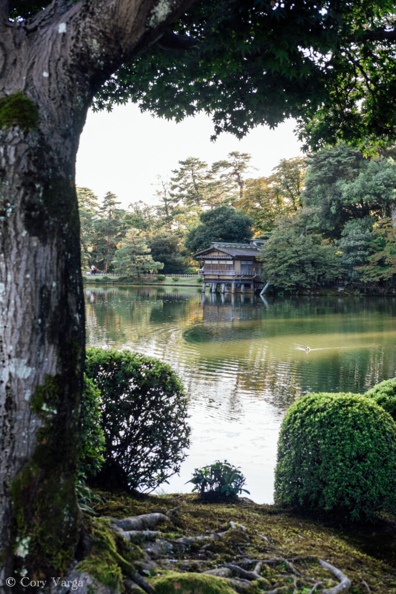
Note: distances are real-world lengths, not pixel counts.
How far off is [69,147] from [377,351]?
41.0 ft

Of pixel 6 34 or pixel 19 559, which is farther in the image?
pixel 6 34

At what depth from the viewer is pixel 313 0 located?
3.13 metres

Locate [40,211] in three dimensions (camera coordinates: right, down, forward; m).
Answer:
(-0.74, -0.40, 2.06)

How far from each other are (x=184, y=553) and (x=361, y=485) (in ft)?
5.25

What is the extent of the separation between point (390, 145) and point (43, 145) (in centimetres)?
3198

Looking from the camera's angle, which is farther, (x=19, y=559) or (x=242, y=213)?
(x=242, y=213)

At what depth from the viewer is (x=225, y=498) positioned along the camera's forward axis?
409 cm

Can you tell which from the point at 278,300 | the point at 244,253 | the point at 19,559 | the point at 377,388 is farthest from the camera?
the point at 244,253

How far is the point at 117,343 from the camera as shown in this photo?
13758 mm

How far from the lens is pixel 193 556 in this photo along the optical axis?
8.58ft

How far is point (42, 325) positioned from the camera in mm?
2020

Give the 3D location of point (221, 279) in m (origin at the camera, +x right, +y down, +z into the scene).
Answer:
(2.11, -1.52, 39.06)

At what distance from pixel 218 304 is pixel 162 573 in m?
25.9

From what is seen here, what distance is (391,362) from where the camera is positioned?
37.7 feet

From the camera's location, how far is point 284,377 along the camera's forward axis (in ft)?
33.2

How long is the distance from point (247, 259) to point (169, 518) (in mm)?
35571

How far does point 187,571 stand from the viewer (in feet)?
7.86

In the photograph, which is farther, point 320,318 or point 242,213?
point 242,213

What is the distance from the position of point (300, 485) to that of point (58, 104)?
3389mm

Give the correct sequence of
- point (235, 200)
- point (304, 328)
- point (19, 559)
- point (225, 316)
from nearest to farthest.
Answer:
point (19, 559) < point (304, 328) < point (225, 316) < point (235, 200)

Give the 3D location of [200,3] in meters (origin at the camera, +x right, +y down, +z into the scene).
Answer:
(0.02, -3.08, 4.61)

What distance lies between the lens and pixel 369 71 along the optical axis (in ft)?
17.7
